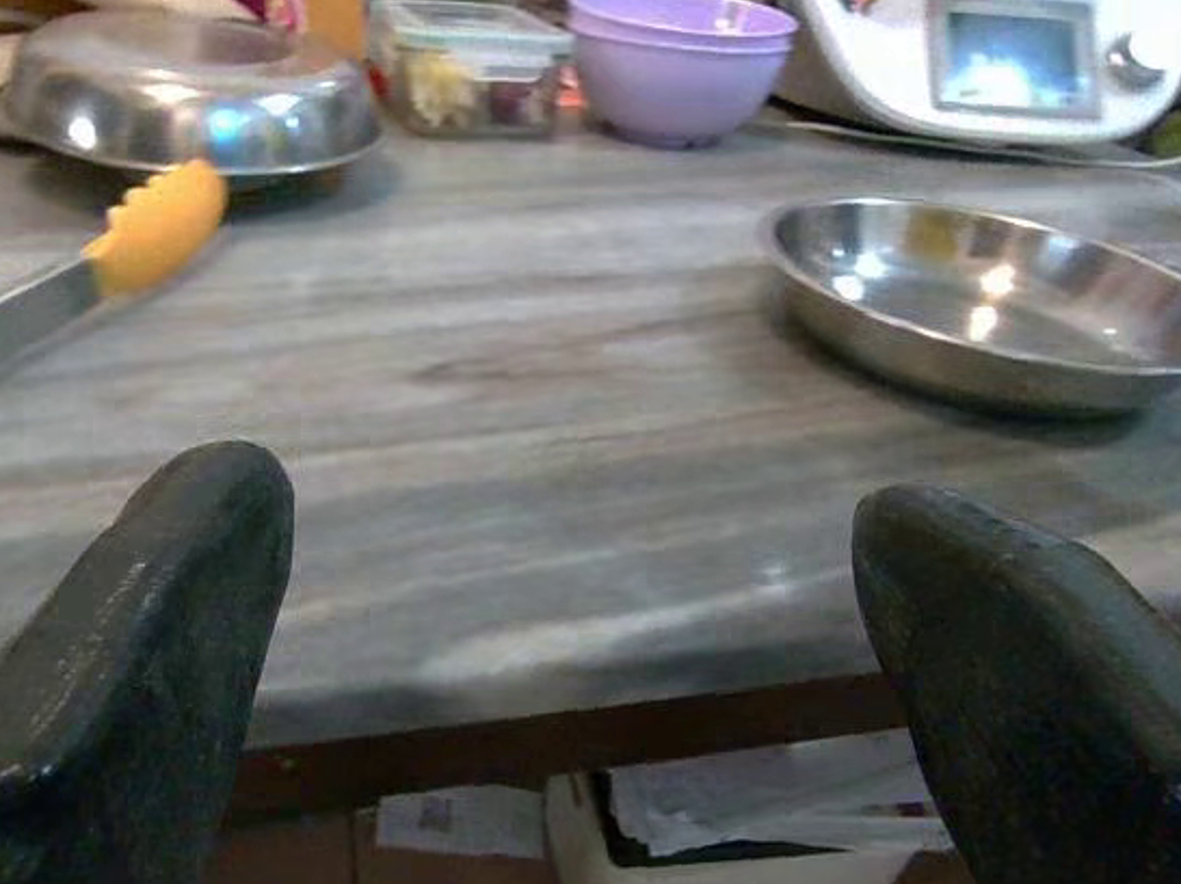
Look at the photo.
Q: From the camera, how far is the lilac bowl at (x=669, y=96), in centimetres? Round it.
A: 52
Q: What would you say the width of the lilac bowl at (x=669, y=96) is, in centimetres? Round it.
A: 6
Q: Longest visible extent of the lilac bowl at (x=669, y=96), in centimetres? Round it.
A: 11
